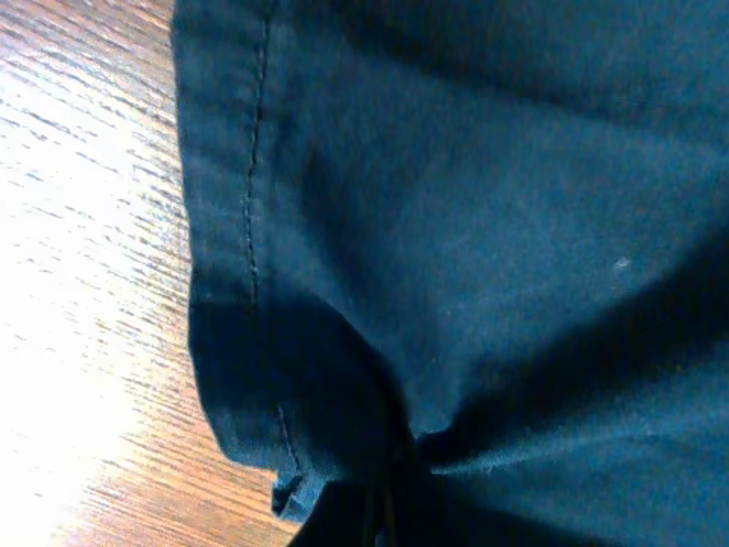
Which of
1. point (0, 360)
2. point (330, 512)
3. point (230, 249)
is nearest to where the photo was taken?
point (330, 512)

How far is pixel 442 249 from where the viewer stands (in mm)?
82

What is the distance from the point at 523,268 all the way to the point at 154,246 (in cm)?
6.4

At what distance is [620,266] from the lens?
0.274 feet

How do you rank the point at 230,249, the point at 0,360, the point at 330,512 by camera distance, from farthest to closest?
the point at 0,360, the point at 230,249, the point at 330,512

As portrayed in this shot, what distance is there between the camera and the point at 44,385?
10.6cm

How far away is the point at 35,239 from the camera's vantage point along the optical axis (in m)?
0.090

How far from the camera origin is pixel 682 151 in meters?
0.074

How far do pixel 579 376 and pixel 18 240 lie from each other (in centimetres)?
10.7

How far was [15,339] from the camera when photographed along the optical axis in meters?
0.102

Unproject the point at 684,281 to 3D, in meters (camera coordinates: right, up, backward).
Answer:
(0.057, -0.001, -0.085)

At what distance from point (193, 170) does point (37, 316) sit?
0.159 feet

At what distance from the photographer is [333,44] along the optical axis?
6.9 centimetres

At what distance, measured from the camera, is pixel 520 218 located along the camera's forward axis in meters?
0.079

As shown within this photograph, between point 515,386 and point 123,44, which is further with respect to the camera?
point 515,386

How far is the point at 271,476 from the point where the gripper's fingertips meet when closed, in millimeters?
29

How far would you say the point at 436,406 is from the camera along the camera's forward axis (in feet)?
0.324

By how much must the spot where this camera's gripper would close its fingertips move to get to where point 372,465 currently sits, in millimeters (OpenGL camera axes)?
(-2, 5, 20)

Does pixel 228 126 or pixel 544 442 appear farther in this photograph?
pixel 544 442

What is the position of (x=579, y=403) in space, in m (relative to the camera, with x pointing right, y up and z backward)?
(0.042, -0.025, -0.093)

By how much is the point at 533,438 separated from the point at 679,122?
62mm

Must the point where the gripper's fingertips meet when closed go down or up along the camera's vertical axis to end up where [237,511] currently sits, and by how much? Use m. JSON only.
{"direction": "down", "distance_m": 0.021}

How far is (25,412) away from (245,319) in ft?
0.199

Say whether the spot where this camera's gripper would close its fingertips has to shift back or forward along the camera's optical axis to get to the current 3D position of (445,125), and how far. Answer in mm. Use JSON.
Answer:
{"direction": "back", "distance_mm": 23}

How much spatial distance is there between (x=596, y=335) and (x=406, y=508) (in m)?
0.051

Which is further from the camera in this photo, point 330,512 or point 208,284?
point 208,284

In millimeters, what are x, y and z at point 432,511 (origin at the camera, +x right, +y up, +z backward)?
(9, -30, -61)
